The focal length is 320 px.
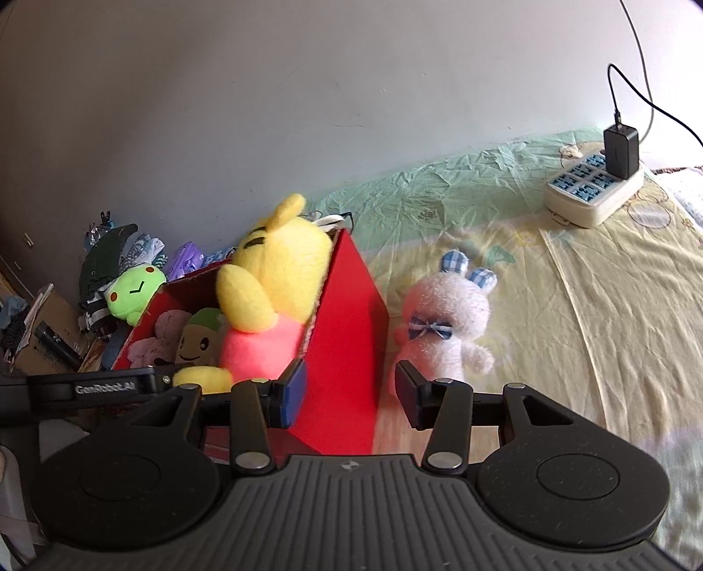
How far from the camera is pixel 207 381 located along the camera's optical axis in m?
0.174

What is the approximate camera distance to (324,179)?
2.286 feet

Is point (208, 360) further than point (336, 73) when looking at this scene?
No

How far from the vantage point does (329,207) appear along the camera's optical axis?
0.658m

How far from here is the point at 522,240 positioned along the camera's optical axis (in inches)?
14.56

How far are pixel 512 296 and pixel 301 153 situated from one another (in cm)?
52.9

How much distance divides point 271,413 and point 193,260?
756 millimetres

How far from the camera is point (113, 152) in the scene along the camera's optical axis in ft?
2.291

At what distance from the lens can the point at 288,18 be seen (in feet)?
1.474

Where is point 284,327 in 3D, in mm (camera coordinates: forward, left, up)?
(214, 45, -28)

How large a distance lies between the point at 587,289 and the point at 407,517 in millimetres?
340

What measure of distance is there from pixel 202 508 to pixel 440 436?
50 millimetres

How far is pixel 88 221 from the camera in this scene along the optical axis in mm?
913

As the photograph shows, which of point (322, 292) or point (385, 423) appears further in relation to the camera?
point (385, 423)

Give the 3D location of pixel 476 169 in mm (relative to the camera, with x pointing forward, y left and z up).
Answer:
(531, -223, 206)

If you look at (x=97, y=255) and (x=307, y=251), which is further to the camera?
(x=97, y=255)

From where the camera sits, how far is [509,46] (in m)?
0.420

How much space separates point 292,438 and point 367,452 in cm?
11.1

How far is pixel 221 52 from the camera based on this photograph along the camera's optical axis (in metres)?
0.503

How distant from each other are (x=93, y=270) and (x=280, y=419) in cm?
87.4

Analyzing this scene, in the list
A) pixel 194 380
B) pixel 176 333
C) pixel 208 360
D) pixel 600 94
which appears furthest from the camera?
pixel 600 94

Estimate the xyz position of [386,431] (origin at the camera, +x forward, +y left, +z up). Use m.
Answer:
(0.280, -0.032, -0.134)

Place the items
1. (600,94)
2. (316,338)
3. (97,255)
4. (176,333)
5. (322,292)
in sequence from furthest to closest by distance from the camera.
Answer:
(97,255) > (600,94) > (176,333) > (322,292) > (316,338)
